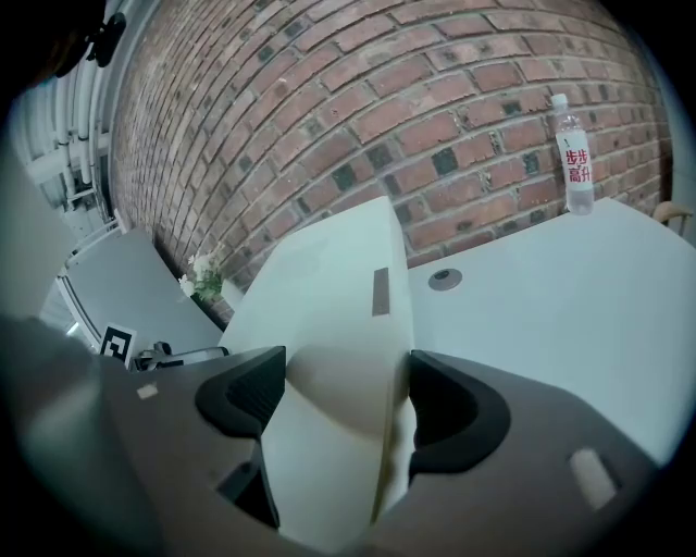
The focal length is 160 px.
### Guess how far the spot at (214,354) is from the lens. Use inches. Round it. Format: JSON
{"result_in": 5}

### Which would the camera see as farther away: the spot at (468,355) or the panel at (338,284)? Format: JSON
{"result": "spot at (468,355)"}

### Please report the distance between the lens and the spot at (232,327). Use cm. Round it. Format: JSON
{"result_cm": 14}

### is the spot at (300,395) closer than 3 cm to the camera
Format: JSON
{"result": false}

